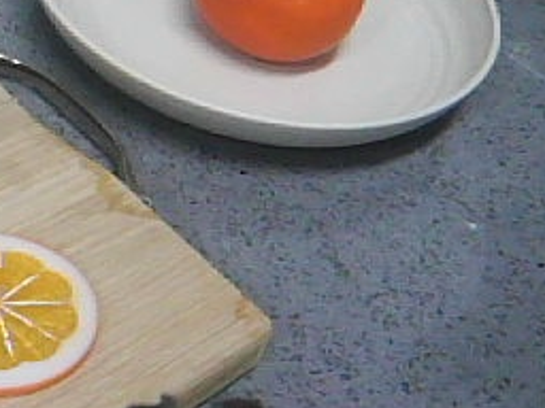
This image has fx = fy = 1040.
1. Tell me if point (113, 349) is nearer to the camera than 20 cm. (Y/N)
N
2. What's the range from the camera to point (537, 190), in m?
0.414 m
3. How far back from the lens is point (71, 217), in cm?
31.9 cm
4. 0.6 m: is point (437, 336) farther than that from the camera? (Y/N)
N
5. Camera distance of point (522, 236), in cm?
39.0 cm
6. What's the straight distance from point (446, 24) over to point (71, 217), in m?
0.220 m
